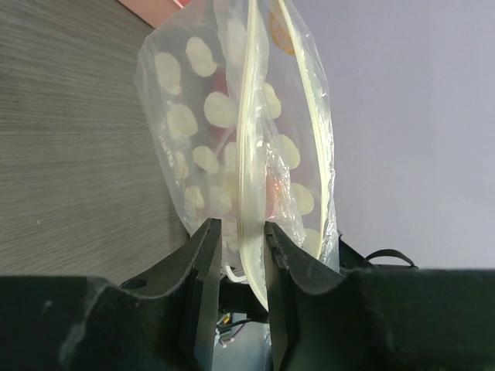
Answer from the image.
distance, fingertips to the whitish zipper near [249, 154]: 1.5 inches
